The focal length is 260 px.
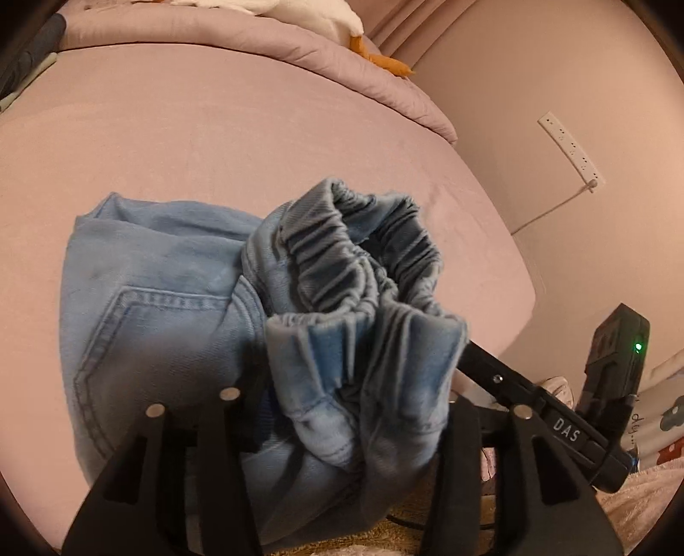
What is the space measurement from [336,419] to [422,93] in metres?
0.957

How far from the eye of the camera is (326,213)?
0.097m

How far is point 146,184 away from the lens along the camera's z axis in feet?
0.488

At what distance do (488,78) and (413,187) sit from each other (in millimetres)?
1199

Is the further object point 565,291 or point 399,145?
point 565,291

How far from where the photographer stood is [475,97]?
3.228 feet

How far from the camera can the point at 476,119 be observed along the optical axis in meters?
1.015

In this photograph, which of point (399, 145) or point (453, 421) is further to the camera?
point (399, 145)

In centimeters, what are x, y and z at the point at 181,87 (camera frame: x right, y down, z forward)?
(-20.4, -24.3, 21.6)

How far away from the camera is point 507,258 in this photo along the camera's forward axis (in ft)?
1.782

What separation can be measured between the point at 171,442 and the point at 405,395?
0.070 metres

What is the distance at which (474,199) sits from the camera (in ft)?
1.973

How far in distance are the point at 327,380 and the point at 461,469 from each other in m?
0.048

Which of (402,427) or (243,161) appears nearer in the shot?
(402,427)

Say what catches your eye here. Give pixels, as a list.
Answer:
- bunched elastic waistband (364,265)

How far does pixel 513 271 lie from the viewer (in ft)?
1.749

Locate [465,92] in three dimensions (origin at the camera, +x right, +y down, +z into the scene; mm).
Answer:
(655, -1001, 1019)

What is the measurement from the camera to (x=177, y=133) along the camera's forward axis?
185 mm
